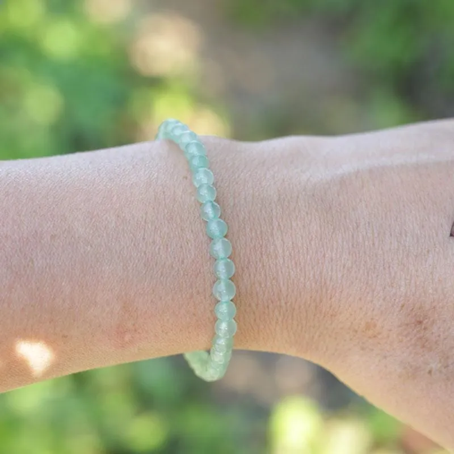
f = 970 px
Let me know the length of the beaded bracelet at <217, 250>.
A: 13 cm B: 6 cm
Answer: B
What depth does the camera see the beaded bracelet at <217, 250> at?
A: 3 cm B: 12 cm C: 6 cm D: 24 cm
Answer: D
